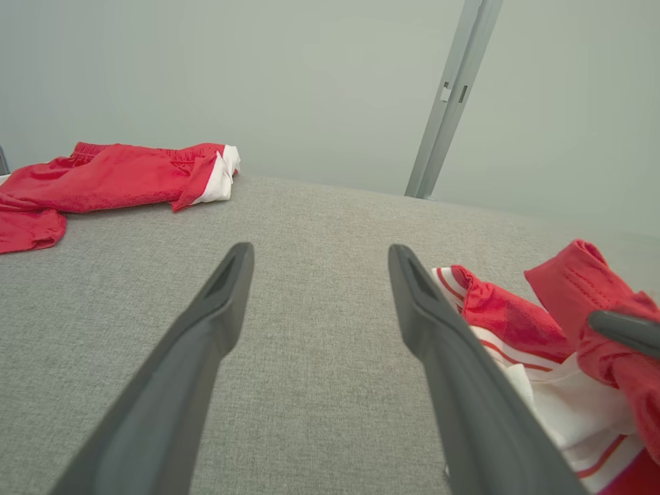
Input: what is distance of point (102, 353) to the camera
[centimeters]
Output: 20.2
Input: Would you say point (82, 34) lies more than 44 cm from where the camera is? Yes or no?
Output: yes
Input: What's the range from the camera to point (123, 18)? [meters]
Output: 0.588
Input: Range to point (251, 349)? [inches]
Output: 8.8
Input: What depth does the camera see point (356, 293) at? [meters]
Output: 0.283
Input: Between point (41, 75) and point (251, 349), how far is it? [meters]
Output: 0.800
